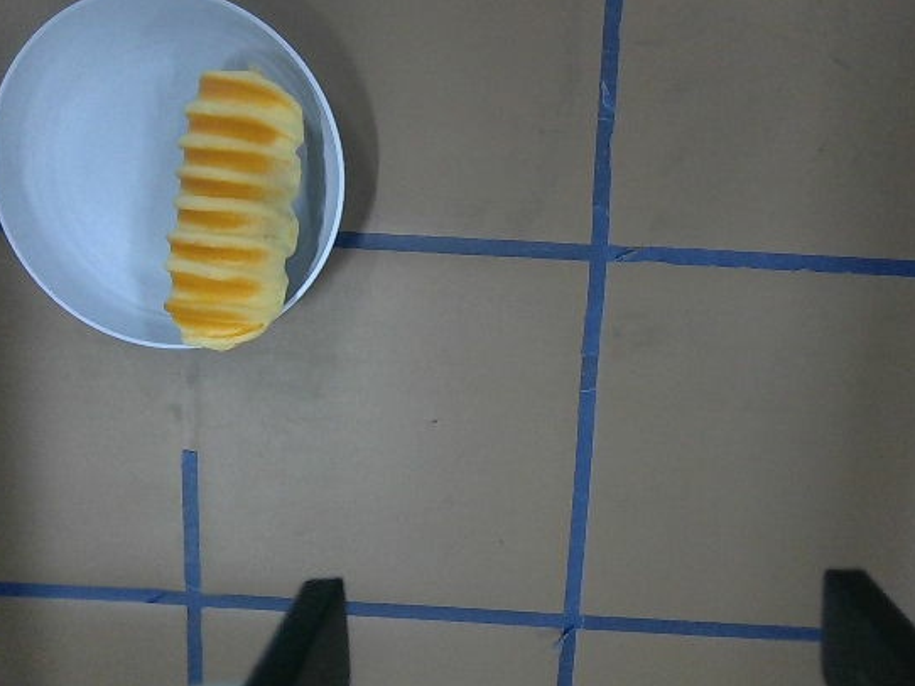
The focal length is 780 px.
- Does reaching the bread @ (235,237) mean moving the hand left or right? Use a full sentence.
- Measured against the claw, the bread @ (235,237) lies left.
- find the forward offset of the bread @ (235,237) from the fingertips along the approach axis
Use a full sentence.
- In the gripper's forward direction, the gap from the tips to the bread @ (235,237) measures 26.0 centimeters.
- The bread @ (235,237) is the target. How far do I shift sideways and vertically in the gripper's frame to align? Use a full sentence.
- To line the gripper up with the bread @ (235,237) in its own frame, it should move 16.4 centimeters to the left and 7.2 centimeters up.
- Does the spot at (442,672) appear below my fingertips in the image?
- Yes.
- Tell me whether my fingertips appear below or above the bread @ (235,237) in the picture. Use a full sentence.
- The fingertips appear below the bread @ (235,237) in the picture.
